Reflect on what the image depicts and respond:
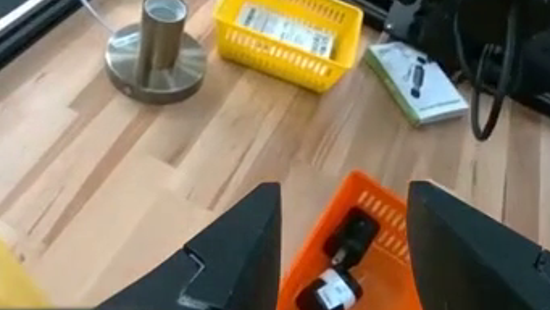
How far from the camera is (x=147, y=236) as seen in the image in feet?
1.42

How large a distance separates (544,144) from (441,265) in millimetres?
644

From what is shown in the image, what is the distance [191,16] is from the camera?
0.60 metres

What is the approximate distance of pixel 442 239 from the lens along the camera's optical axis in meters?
0.08

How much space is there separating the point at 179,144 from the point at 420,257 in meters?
0.42

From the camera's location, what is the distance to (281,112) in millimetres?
555

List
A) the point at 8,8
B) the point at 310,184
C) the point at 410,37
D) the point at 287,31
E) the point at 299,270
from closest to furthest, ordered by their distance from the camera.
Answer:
1. the point at 299,270
2. the point at 310,184
3. the point at 287,31
4. the point at 410,37
5. the point at 8,8

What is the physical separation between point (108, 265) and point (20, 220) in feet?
0.25

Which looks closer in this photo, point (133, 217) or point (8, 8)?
point (133, 217)

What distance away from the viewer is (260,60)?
1.836 ft

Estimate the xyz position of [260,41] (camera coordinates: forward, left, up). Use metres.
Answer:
(0.536, 0.015, 0.118)

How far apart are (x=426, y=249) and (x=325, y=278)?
1.090 ft

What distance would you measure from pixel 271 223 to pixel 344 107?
51.0 centimetres

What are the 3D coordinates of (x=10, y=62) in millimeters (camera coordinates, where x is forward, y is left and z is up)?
(497, 247, 87)

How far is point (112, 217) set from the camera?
0.43 m

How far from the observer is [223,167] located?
1.619 ft

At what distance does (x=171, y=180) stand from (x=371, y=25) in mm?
373

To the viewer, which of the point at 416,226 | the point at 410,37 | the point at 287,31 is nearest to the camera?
the point at 416,226

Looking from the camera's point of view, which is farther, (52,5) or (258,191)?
(52,5)

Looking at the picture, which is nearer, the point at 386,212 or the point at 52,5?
the point at 386,212

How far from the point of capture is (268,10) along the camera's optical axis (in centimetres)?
60.6

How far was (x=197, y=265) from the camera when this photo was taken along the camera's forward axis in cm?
7.1

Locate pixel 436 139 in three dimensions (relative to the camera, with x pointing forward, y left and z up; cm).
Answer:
(59.7, -18.8, 1.8)
